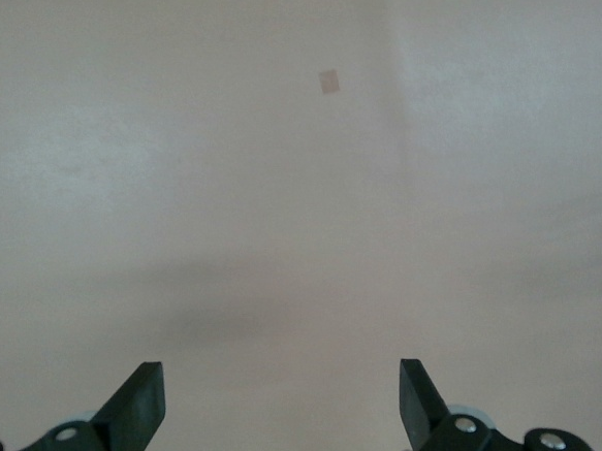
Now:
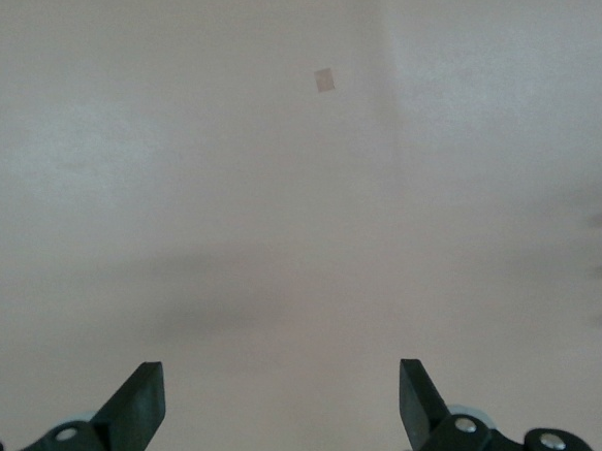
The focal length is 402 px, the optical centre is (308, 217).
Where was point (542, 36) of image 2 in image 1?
[557, 36]
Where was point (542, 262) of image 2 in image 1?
[557, 272]
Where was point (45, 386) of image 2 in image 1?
[39, 397]
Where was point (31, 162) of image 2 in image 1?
[27, 166]
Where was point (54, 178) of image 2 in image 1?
[50, 182]
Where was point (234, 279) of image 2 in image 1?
[235, 287]
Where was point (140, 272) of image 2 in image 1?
[138, 280]
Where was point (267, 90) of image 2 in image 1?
[270, 92]
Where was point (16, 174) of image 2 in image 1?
[11, 178]
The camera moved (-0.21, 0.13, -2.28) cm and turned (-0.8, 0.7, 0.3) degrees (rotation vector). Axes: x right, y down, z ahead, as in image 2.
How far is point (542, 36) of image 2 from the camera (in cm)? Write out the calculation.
Same point in image 1: (557, 36)
Lens distortion: small
With the camera's turn undone = (557, 36) rotated by (0.8, -0.7, -0.3) degrees = (551, 29)
Disparity in x = 551 − 542 = 9 px, too small to triangulate
Depth by eye ≈ 54.9 cm
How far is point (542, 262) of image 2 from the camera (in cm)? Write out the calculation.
Same point in image 1: (557, 272)
Lens distortion: small
With the camera's turn undone = (557, 272) rotated by (0.8, -0.7, -0.3) degrees = (550, 265)
Disparity in x = 550 − 542 = 8 px, too small to triangulate
Depth by eye ≈ 58.8 cm
